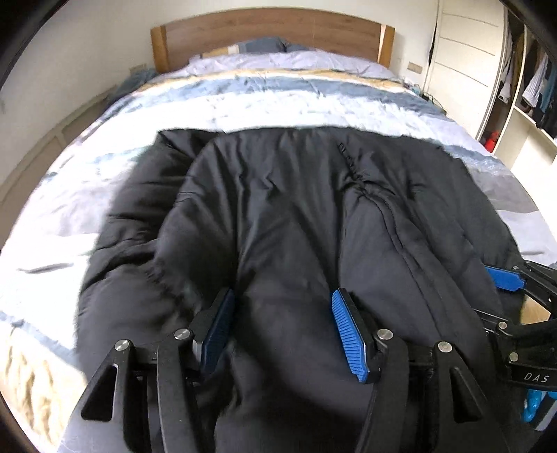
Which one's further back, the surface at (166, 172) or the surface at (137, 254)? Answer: Farther: the surface at (166, 172)
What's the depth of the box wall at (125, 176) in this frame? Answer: I can't see the box wall here.
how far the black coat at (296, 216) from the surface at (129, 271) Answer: approx 11.5 centimeters
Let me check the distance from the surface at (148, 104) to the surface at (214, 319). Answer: My estimate is 92.5 centimeters.
